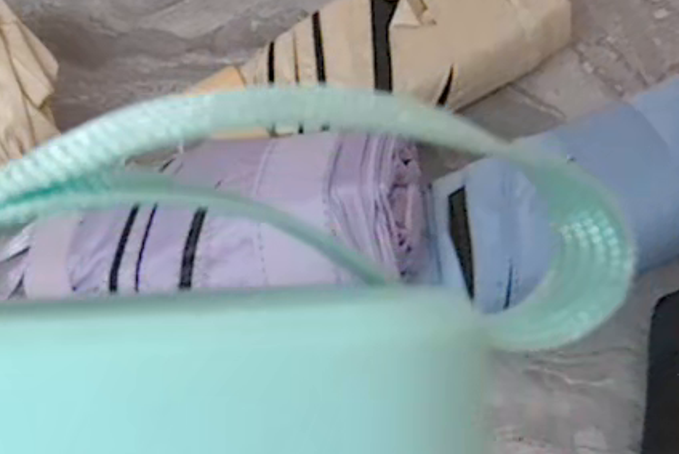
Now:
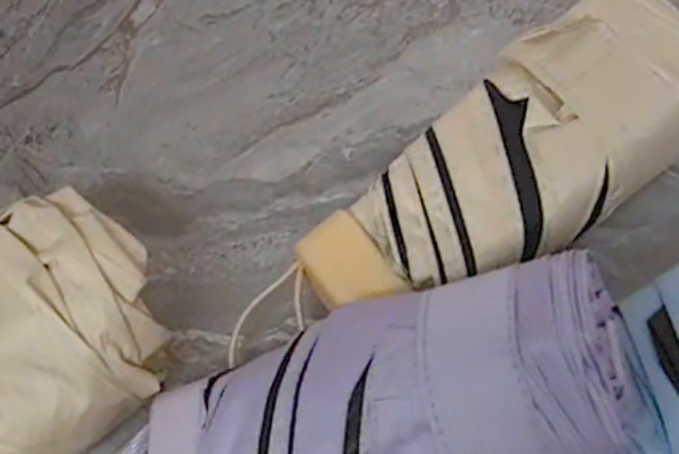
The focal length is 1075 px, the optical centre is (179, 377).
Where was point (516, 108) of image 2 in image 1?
[388, 5]
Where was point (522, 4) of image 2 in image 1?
out of view
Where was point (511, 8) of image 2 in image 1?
out of view
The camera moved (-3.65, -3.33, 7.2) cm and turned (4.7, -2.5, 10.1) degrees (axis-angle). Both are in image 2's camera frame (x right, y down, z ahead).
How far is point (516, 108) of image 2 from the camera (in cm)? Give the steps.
In image 1: (388, 5)
Lens distortion: small, but non-square pixels can throw off triangulation
Depth ≈ 38.1 cm
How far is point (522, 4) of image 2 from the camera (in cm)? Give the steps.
In image 1: out of view, so can't triangulate
Depth ≈ 46.3 cm
